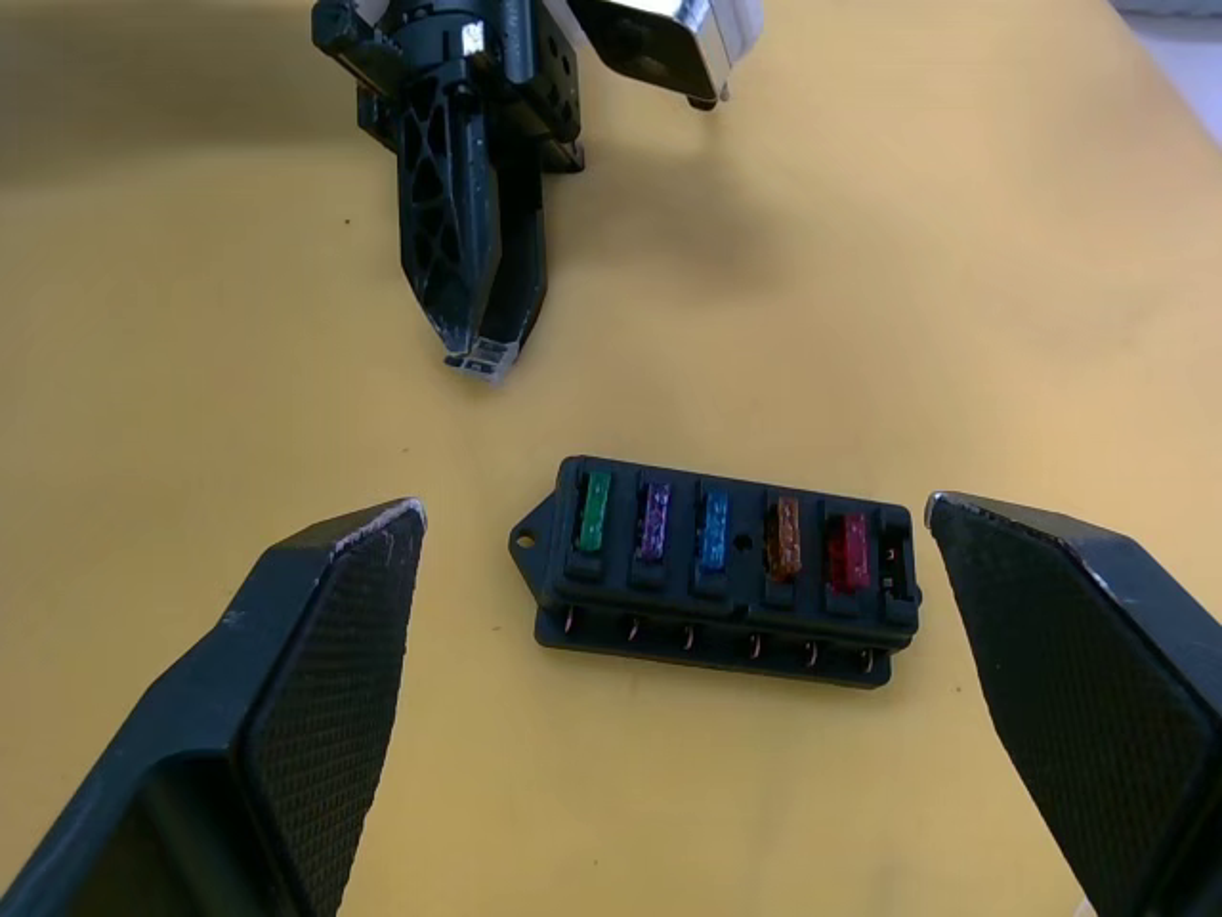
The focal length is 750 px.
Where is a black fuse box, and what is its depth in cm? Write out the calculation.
Location: (663, 564)
Edge pixels: (511, 544), (918, 597)
Span in the image = √((918 − 511)² + (597 − 544)²) = 410 px
True span ≈ 9.6 cm
Depth = focal length × true span ÷ span in the image = 750 × 9.6 ÷ 410 = 17.6 cm
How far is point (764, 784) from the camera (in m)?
0.172
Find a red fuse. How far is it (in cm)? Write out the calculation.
Location: (783, 533)
Edge pixels: (784, 497), (784, 581)
Span in the image = 581 − 497 = 84 px
True span ≈ 2.0 cm
Depth = focal length × true span ÷ span in the image = 750 × 2.0 ÷ 84 = 17.9 cm
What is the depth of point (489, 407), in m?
0.203
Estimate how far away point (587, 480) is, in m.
0.173
